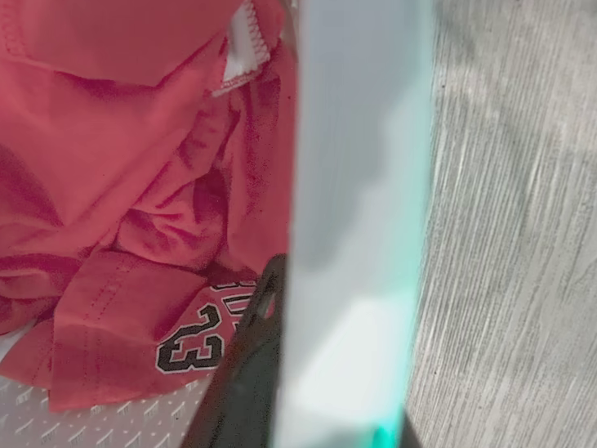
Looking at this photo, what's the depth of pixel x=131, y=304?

Approximately 17.5 cm

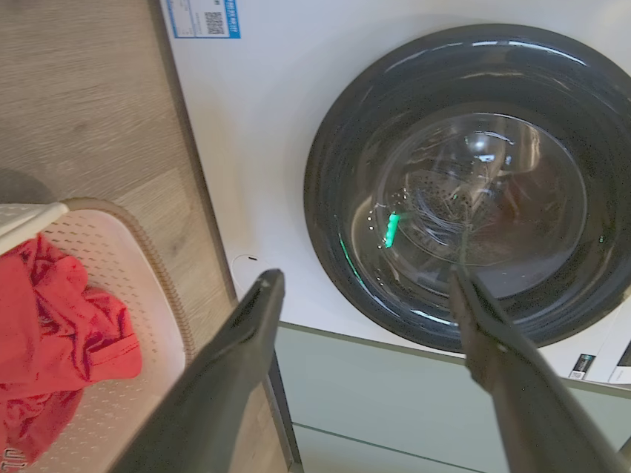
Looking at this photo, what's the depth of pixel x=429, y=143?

Approximately 47.5 cm

